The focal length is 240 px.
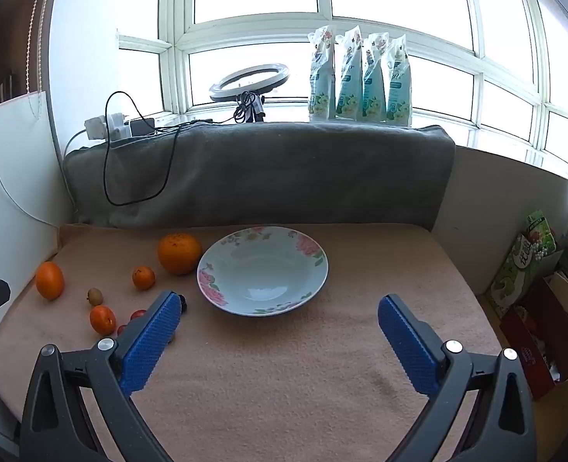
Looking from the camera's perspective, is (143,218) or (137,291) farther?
(143,218)

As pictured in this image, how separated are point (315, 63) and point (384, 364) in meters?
0.578

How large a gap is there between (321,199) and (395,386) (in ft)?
1.010

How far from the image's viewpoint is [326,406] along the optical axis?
181mm

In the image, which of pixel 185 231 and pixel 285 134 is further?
pixel 185 231

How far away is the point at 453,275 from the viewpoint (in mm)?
311

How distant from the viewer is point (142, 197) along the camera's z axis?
39.6 centimetres

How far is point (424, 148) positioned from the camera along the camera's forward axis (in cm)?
33.6

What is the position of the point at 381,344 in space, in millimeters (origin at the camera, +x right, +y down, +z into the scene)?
(112, 130, 235)

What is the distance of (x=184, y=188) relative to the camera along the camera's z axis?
1.234ft

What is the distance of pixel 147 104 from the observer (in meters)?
0.807

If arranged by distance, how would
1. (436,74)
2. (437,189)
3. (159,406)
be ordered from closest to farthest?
(159,406)
(437,189)
(436,74)

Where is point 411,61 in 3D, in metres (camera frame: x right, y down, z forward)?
(0.641, -0.834, 0.834)

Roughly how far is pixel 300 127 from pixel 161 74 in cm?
96.9

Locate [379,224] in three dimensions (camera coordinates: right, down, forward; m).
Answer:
(0.183, -0.013, 0.430)

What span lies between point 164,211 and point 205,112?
31.66 inches

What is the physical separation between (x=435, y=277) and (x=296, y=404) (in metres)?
0.276

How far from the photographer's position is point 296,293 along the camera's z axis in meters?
0.298

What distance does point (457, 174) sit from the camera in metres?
0.365

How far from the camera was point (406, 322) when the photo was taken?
76 mm

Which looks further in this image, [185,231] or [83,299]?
[185,231]

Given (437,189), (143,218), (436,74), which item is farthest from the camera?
(436,74)

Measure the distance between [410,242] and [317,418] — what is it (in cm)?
32.9
